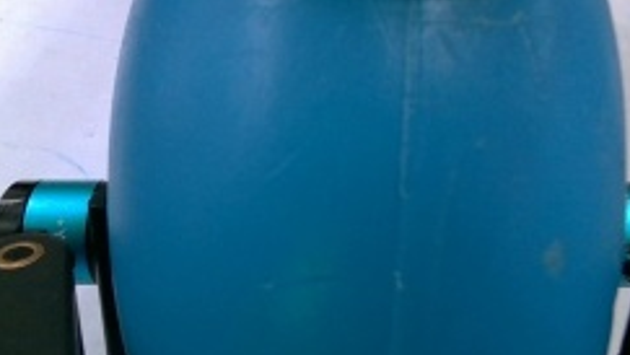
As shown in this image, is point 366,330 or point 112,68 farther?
point 112,68

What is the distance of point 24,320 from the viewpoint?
0.202ft

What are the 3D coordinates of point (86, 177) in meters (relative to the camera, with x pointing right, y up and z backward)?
(-0.095, 0.000, -0.229)

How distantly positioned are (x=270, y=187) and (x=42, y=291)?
0.031m

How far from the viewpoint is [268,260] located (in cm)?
6.3

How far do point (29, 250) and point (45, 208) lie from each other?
13 millimetres

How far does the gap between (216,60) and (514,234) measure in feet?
0.126

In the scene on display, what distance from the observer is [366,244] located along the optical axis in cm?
6.2

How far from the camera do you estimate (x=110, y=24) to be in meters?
0.280

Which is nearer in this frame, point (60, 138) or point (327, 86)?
point (327, 86)

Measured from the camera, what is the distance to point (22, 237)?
77 mm

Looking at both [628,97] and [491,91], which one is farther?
[628,97]

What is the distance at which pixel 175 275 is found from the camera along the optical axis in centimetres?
6.7

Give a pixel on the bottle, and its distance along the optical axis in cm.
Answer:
[372,154], 6.1 cm

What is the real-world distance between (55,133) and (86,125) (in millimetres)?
14

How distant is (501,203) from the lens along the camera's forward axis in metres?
0.063

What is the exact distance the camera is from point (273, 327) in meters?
0.064

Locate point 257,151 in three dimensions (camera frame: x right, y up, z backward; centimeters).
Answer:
(-0.6, 0.3, -6.2)
